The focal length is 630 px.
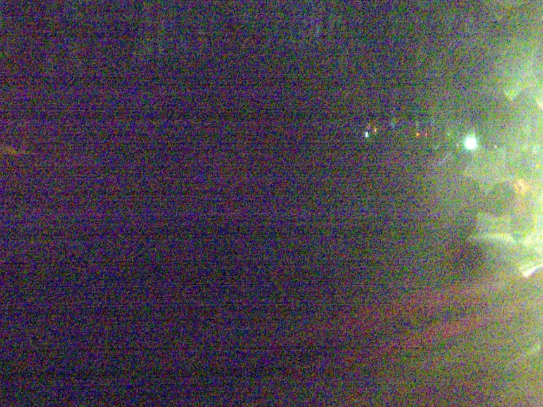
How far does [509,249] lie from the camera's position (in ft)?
37.5

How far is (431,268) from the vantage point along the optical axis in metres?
18.1

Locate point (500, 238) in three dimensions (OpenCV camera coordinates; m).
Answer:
(4.23, 0.61, 11.55)

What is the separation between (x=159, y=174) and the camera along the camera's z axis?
6610 mm

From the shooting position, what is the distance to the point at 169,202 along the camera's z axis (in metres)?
6.90

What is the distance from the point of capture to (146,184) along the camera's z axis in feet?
21.8

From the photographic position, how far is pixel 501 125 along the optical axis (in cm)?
1270

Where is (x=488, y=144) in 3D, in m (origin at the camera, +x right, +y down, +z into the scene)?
(4.14, -1.10, 11.80)

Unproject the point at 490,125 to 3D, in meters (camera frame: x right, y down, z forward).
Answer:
(3.99, -1.37, 11.24)

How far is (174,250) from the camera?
28.7ft

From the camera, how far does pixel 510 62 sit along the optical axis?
12.5m

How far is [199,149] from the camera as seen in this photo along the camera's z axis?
6.25m
